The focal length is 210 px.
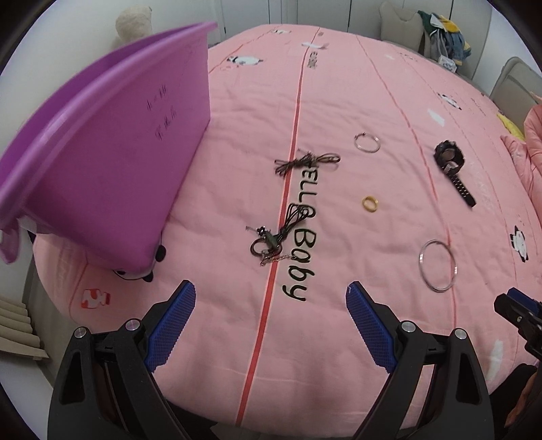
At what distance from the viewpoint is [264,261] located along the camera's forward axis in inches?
8.35

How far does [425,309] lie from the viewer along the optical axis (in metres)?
0.181

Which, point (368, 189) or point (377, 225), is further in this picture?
point (368, 189)

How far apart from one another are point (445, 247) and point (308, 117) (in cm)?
30.7

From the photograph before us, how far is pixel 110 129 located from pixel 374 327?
0.629 feet

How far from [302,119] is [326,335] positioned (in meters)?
0.327

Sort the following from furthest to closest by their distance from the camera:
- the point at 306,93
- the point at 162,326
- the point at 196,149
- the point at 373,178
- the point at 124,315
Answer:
the point at 306,93
the point at 196,149
the point at 373,178
the point at 124,315
the point at 162,326

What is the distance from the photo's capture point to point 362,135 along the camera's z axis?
0.311m

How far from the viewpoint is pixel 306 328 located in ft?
0.591

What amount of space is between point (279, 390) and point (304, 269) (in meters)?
0.127

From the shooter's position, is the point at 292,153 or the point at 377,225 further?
the point at 292,153

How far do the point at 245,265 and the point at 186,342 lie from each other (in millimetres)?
101

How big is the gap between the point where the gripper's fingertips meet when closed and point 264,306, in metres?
0.073

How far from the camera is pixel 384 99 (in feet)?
1.259

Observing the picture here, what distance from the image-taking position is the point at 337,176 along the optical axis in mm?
268

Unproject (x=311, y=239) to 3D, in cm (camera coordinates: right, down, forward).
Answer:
(4.4, 1.4, 22.6)

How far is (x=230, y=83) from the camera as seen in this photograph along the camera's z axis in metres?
0.387

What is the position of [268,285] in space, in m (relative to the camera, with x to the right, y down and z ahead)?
(-0.003, 0.058, 0.200)

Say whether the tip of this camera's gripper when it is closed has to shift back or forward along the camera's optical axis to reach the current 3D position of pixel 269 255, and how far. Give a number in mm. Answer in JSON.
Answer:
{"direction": "forward", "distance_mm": 85}

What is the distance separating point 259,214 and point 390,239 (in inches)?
6.37

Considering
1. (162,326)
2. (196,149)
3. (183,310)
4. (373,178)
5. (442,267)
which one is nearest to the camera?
(162,326)

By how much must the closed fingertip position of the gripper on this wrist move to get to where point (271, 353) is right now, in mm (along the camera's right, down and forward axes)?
(0, 84, 37)

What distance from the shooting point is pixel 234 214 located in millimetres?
240

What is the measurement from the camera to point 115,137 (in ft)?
0.348

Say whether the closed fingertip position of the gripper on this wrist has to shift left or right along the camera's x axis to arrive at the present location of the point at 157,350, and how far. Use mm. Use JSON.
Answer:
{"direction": "left", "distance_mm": 45}

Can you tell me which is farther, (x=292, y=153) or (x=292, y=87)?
(x=292, y=87)

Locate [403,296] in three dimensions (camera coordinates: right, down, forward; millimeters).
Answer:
(149, 79, 192)
